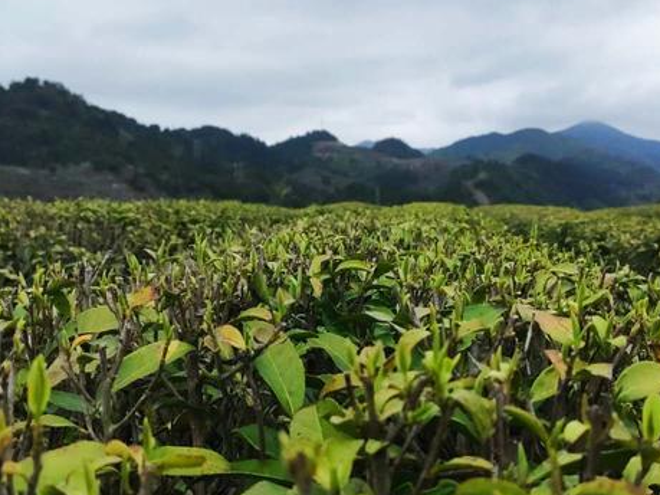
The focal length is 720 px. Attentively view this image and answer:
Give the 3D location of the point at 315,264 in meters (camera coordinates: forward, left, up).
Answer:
(2.38, 0.05, -0.06)

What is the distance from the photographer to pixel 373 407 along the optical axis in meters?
1.14

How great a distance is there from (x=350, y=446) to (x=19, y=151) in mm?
86101

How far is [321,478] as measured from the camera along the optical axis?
1.13m

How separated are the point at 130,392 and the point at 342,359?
21.5 inches

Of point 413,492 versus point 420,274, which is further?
point 420,274

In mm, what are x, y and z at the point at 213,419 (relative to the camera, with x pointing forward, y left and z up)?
(1667, 269, -398)

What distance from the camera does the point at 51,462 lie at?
109 centimetres

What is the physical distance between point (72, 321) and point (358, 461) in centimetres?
99

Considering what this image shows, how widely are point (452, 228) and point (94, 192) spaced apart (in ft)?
223

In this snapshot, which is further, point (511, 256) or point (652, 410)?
point (511, 256)

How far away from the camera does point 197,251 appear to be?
3008 millimetres

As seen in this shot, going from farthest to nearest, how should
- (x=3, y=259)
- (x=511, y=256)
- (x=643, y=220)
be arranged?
1. (x=643, y=220)
2. (x=3, y=259)
3. (x=511, y=256)

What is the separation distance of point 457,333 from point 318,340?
43 centimetres

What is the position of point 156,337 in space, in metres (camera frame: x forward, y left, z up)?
(1.90, 0.46, -0.24)

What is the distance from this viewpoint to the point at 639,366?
4.79ft

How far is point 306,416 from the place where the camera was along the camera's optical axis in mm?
1394

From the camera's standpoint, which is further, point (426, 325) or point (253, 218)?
point (253, 218)

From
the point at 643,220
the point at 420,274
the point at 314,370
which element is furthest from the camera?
the point at 643,220

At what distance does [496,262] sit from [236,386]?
166 cm

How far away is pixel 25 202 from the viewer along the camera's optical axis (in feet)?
29.0

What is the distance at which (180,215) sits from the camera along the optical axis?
854 cm

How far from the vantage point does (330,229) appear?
15.1ft
